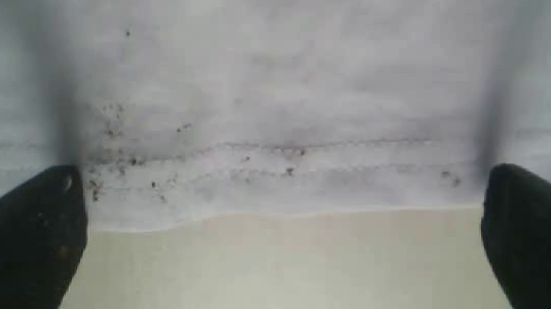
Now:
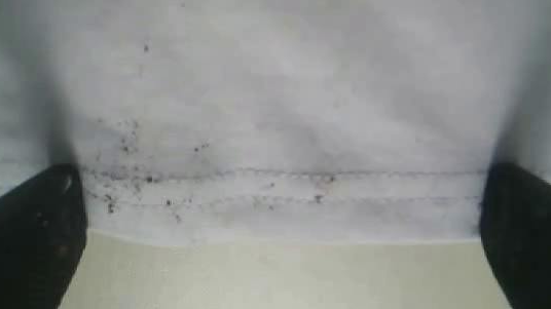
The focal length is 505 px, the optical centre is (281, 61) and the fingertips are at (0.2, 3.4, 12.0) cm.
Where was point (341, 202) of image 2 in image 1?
[311, 174]
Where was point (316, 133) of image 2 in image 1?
[291, 107]
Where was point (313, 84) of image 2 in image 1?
[290, 62]
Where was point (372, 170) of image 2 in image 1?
[340, 141]
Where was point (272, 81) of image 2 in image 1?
[250, 60]
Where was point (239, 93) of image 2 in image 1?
[217, 74]
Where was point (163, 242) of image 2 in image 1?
[148, 226]
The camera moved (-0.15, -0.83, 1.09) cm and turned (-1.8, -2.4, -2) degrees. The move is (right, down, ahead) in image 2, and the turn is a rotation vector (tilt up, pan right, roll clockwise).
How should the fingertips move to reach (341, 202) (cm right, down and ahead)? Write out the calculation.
Same point in image 1: (311, 174)
Lens distortion: small
With the camera's turn undone = (311, 174) rotated by (1.8, 2.4, 2) degrees = (328, 159)
Shift in y = 159 − 202 = -43 px
Pixels from centre = 159 − 61 = 98 px
Depth = (focal length × move down − pixels from centre × move ahead) / shift = (505 × (-0.83) − 98 × 1.09) / (-43) = (-419.15 − 106.82) / (-43) = -525.97 / (-43) = 12.2 cm
Right of the camera = (x − centre x) × depth / focal length = (341 − 281) × 12.2 / 505 = 1.4 cm
Down from the camera = (y − centre y) × depth / focal length = (202 − 61) × 12.2 / 505 = 3.4 cm
Offset = (right, down, depth) − fingertips = (1.4, 3.4, 12.2) − (0.2, 3.4, 12.0) = (1.2, 0.0, 0.2) cm
Between the fingers? yes
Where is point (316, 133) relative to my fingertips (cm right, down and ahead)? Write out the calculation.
Same point in image 1: (291, 107)
Lens distortion: small
With the camera's turn undone = (291, 107) rotated by (1.8, 2.4, 2) degrees = (311, 92)
Shift in y = 92 − 133 = -41 px
Pixels from centre = 92 − 61 = 31 px
Depth = (focal length × move down − pixels from centre × move ahead) / shift = (505 × (-0.83) − 31 × 1.09) / (-41) = (-419.15 − 33.79) / (-41) = -452.94 / (-41) = 11.0 cm
Right of the camera = (x − centre x) × depth / focal length = (316 − 281) × 11.0 / 505 = 0.8 cm
Down from the camera = (y − centre y) × depth / focal length = (133 − 61) × 11.0 / 505 = 1.6 cm
Offset = (right, down, depth) − fingertips = (0.8, 1.6, 11.0) − (0.2, 3.4, 12.0) = (0.6, -1.8, -1.0) cm
Between the fingers? no
